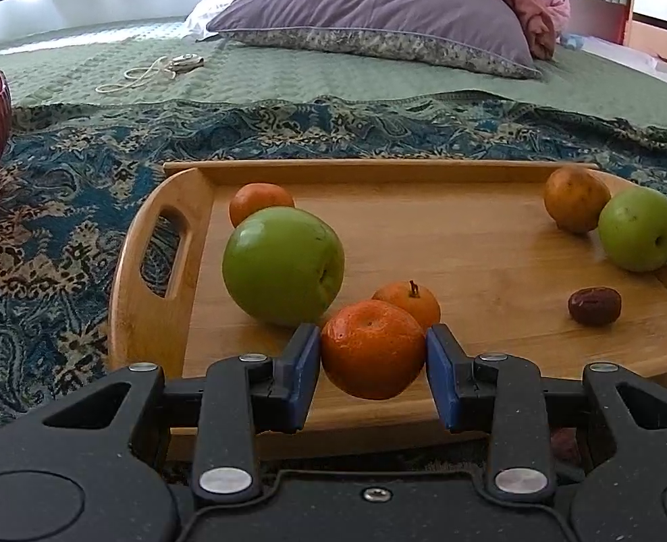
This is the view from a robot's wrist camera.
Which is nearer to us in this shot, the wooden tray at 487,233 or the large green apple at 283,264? The large green apple.
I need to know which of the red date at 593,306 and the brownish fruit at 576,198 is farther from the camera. The brownish fruit.
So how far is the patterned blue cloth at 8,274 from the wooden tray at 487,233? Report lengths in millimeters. 322 mm.
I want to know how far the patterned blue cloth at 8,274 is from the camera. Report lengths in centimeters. 28.0 cm.
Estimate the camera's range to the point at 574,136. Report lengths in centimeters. 54.0 cm.
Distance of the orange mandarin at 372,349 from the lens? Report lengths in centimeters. 14.0 cm.
